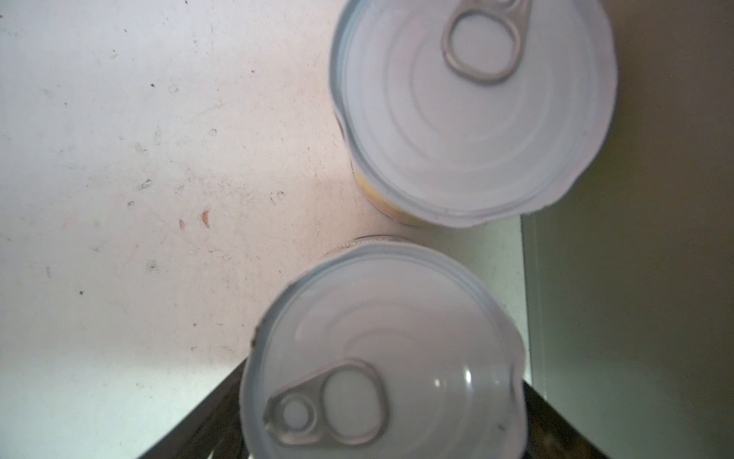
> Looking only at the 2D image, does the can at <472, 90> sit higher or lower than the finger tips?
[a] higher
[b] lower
a
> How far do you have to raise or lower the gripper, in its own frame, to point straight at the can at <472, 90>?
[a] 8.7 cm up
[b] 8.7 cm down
a
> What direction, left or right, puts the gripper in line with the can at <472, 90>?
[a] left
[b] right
b
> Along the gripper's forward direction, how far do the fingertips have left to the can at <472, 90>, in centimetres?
1.4 cm
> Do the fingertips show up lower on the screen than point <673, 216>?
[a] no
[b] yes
b
